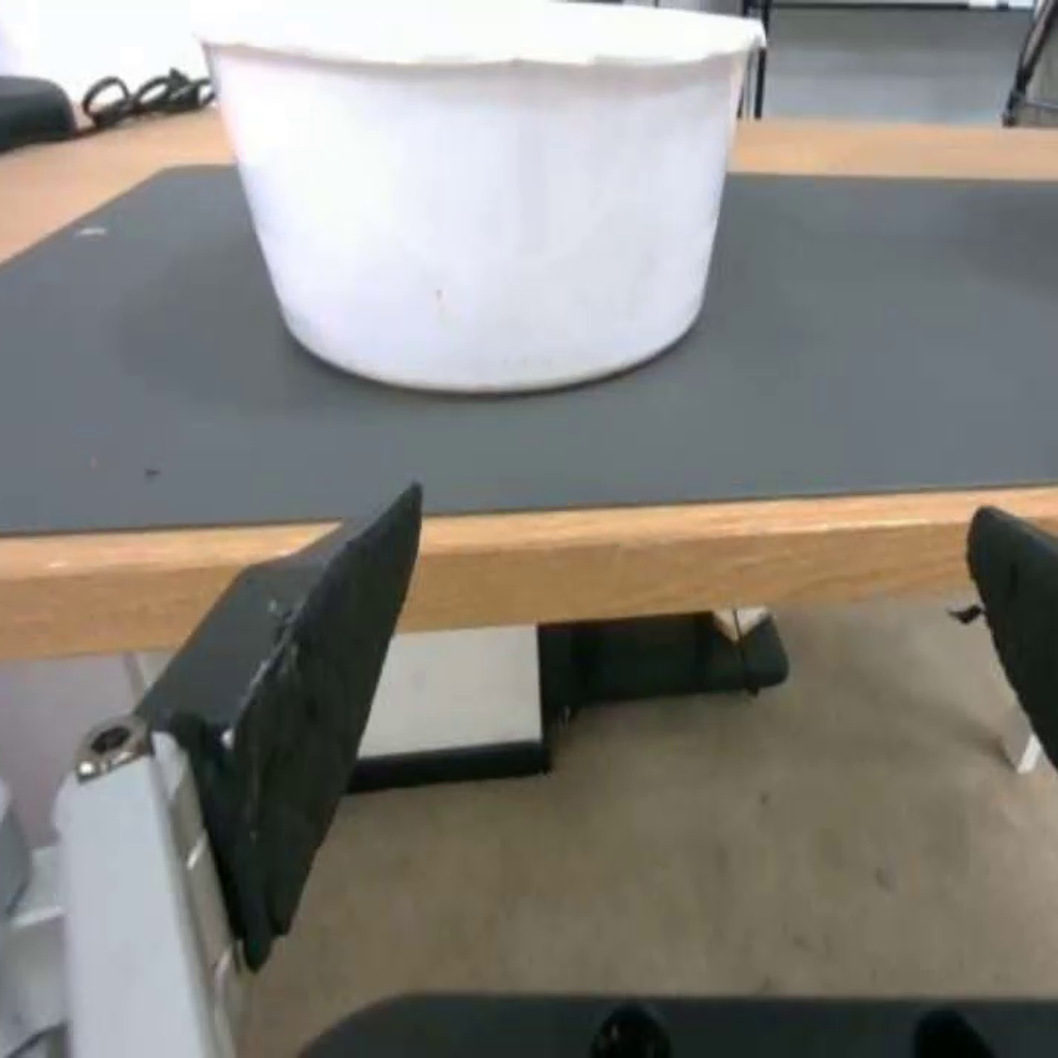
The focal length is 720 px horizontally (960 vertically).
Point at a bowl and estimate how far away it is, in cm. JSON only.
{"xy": [484, 191], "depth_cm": 23.1}
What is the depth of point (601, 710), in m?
1.252
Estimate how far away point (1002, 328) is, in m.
0.353
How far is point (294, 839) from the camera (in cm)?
9.1
